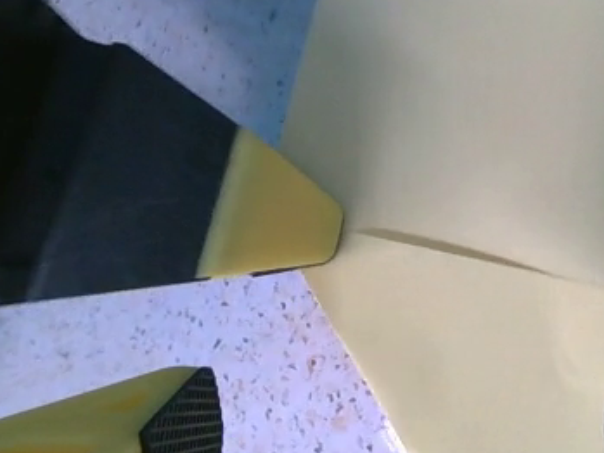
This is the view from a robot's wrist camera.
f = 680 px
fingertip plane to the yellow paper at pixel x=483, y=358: 6.4 cm.
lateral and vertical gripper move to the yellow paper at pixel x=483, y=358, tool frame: 1.9 cm to the right; 5.3 cm down.
